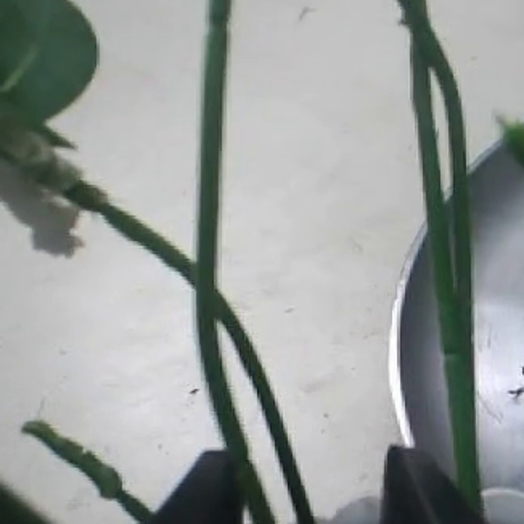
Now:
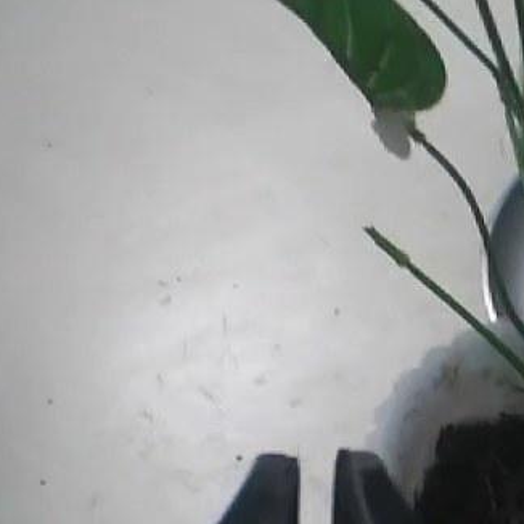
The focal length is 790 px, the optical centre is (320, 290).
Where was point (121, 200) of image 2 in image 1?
out of view
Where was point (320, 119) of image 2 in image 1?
[166, 29]
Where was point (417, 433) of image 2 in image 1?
out of view
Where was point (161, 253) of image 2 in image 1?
out of view
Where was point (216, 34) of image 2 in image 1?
out of view
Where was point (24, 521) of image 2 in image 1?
out of view
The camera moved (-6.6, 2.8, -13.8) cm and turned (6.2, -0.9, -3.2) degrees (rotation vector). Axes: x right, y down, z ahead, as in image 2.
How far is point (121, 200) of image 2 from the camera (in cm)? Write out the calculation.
Same point in image 1: out of view, so can't triangulate
Estimated depth: about 54.9 cm
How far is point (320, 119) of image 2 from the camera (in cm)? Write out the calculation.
Same point in image 1: (166, 29)
Lens distortion: small
With the camera's turn undone = (166, 29) rotated by (-6.2, 0.9, 3.2) degrees = (195, 114)
Parallax in x = 195 - 320 = -125 px
Pixels from centre = 195 - 320 = -125 px
Depth = (focal length * move right - pixels from centre * move ahead) / parallax = (790 * (-6.6) - (-125) * (-13.8)) / (-125) = (-5214 - 1725) / (-125) = -6939 / (-125) = 55.5 cm
